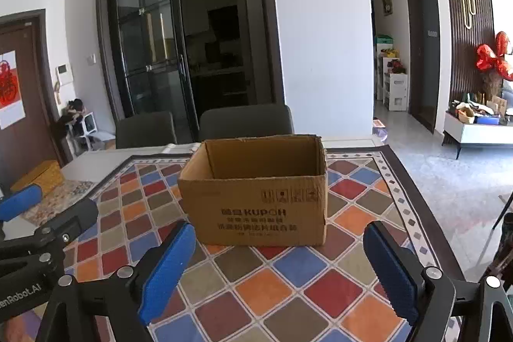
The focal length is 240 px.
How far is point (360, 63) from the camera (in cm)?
136.9
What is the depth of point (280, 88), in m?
1.493
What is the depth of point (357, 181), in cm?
55.4
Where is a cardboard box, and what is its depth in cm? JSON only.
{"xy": [247, 191], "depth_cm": 33.7}
